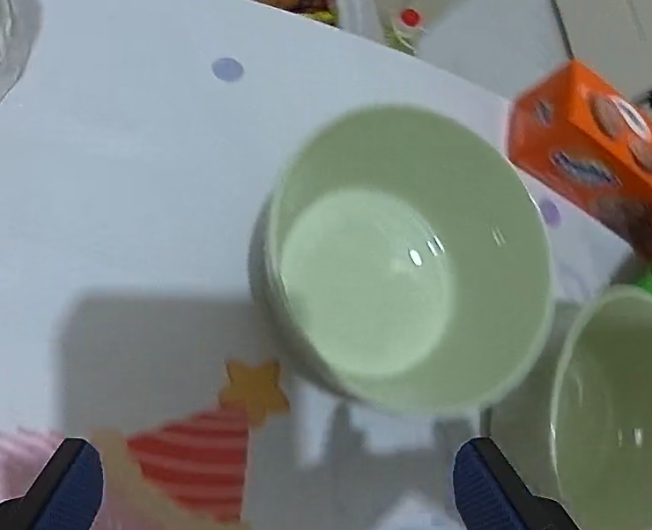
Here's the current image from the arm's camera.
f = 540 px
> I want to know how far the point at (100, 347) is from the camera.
7.8 in
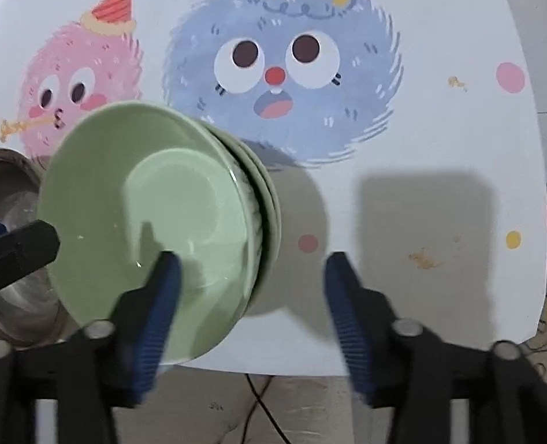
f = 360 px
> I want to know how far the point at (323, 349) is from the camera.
9.6 in
